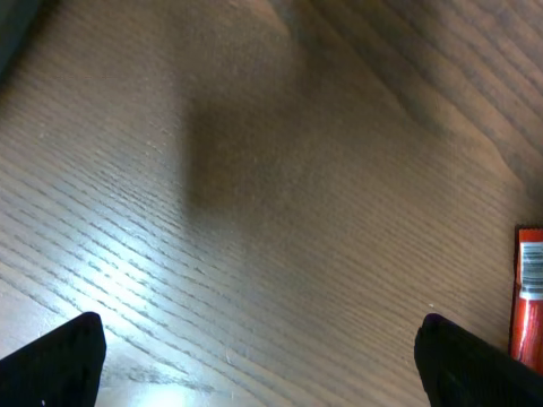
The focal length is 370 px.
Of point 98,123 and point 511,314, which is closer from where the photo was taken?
point 98,123

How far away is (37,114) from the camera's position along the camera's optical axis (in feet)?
0.561

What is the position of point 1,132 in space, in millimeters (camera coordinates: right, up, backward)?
(-129, 34, -169)

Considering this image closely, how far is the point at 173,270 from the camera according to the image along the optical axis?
0.624 ft

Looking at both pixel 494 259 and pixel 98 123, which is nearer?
pixel 98 123

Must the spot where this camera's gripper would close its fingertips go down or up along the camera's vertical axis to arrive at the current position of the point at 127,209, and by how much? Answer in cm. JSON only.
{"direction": "up", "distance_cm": 3.1}

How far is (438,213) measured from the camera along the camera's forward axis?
21.1cm

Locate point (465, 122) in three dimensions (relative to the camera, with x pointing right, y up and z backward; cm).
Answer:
(10.7, 4.5, -20.7)

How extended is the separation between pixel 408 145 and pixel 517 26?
0.292ft

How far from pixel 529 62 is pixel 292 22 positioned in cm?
13.6

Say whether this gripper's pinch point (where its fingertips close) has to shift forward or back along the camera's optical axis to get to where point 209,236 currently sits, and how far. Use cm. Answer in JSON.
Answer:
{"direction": "forward", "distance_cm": 9.6}

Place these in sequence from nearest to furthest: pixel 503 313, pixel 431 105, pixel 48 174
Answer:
pixel 48 174 → pixel 431 105 → pixel 503 313

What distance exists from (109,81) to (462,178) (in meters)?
0.195

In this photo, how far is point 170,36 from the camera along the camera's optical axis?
0.580 ft

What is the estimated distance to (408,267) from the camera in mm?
212

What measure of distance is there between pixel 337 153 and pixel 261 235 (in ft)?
0.195

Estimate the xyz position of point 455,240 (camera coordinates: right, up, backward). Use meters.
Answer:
(0.105, -0.021, -0.214)

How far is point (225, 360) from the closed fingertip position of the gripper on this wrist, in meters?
0.120

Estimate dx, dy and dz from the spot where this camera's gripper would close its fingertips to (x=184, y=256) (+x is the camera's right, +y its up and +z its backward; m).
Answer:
(-0.041, 0.006, -0.095)

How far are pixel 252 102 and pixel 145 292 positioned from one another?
113mm

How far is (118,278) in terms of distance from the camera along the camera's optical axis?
18.6 cm

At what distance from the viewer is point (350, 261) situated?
0.205m

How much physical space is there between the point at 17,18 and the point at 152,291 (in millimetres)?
139

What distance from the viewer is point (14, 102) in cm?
16.9

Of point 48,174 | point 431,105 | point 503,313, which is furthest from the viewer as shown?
point 503,313

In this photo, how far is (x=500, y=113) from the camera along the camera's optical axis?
210mm

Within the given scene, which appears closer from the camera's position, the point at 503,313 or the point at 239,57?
the point at 239,57
